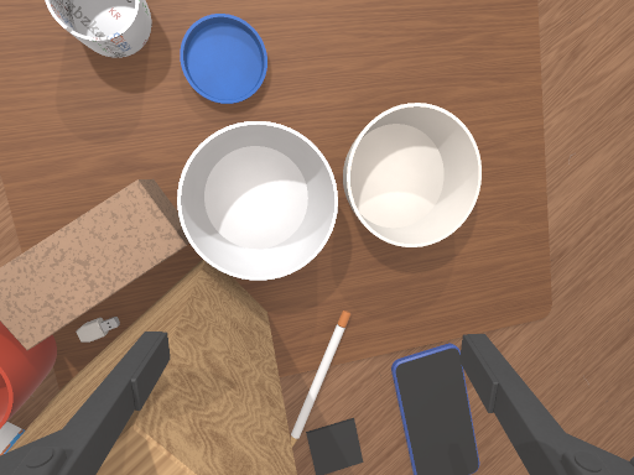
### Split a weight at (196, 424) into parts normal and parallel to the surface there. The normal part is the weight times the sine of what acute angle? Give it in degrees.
0 deg

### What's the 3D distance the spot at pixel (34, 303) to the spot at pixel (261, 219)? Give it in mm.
173 millimeters

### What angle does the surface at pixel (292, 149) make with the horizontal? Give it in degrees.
77 deg

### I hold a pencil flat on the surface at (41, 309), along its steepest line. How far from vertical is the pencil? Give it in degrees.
90 deg

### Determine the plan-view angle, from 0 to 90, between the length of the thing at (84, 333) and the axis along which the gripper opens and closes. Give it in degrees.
20 deg

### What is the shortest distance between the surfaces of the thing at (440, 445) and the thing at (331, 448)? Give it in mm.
46 millimeters

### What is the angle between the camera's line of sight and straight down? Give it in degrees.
13 deg

